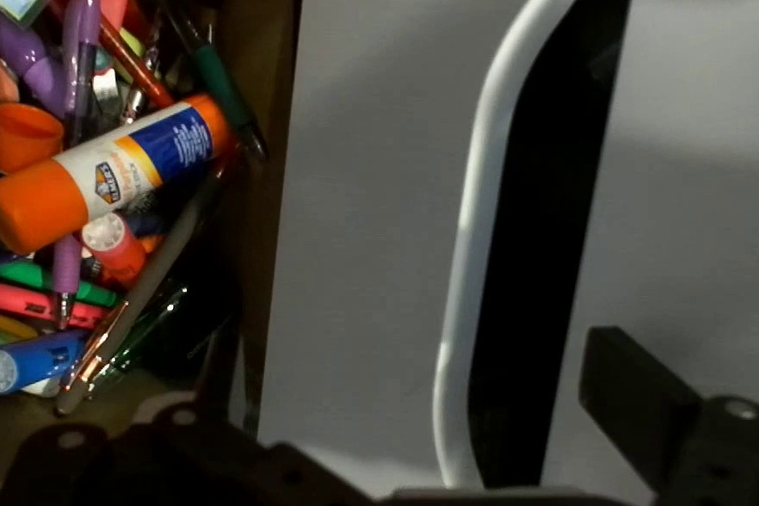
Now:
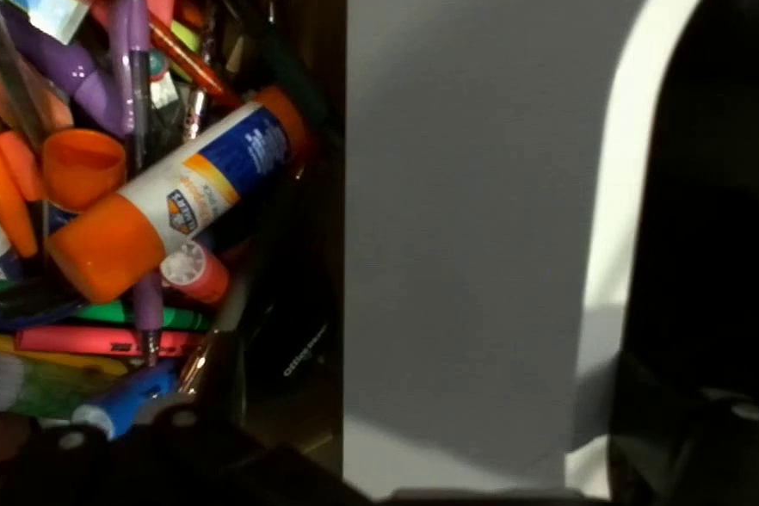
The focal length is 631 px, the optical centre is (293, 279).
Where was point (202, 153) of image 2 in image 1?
[132, 136]
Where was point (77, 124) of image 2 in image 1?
[22, 100]
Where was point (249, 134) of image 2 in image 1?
[176, 127]
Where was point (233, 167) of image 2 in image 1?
[159, 152]
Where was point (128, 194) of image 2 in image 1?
[61, 160]
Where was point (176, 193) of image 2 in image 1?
[104, 165]
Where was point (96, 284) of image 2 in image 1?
[21, 233]
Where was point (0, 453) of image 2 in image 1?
out of view
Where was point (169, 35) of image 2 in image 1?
[116, 37]
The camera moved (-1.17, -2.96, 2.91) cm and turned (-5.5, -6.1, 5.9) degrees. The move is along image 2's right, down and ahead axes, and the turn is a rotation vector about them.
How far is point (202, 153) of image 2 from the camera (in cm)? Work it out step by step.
Match in image 1: (132, 136)
Lens distortion: small
Without the rotation = (132, 136) rotated by (5.5, 6.1, -5.9) degrees = (182, 89)
Shift in y = 89 − 153 = -64 px
Pixels from centre = 89 − 279 = -190 px
Depth = (focal length × move down − pixels from centre × move ahead) ÷ shift = (631 × (-2.96) − (-190) × 2.91) ÷ (-64) = (-1867.76 − (-552.9)) ÷ (-64) = -1314.86 ÷ (-64) = 20.5 cm
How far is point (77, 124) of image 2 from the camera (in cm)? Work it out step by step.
Match in image 1: (22, 100)
Lens distortion: small
Without the rotation = (22, 100) rotated by (5.5, 6.1, -5.9) degrees = (72, 67)
Shift in y = 67 − 124 = -57 px
Pixels from centre = 67 − 279 = -212 px
Depth = (focal length × move down − pixels from centre × move ahead) ÷ shift = (631 × (-2.96) − (-212) × 2.91) ÷ (-57) = (-1867.76 − (-616.92)) ÷ (-57) = -1250.84 ÷ (-57) = 21.9 cm
